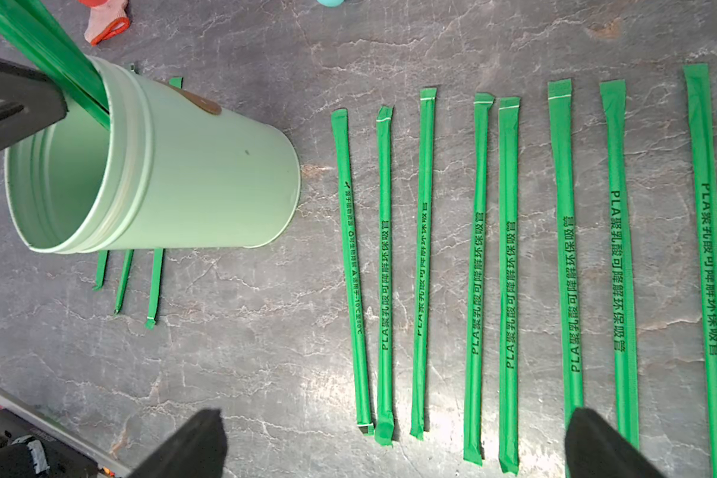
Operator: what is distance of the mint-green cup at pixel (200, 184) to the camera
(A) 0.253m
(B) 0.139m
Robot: A
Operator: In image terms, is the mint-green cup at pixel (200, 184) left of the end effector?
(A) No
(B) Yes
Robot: B
